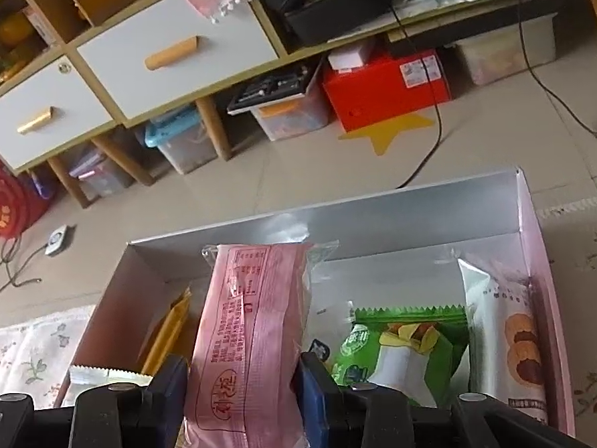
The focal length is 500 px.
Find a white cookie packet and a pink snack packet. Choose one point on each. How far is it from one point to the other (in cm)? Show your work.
White cookie packet: at (510, 337), depth ≈ 17.6 cm
Pink snack packet: at (253, 350), depth ≈ 13.0 cm
Difference in the image plane ≈ 10.4 cm
Depth difference = 17.6 − 13.0 = 4.6 cm
Total distance = √(difference in the image plane² + depth difference²) = √(10.4² + 4.6²) = 11.4 cm
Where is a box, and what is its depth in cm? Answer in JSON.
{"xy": [537, 239], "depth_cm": 19.4}
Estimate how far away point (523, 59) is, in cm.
79.0
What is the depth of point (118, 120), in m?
1.033
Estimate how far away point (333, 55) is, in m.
0.883
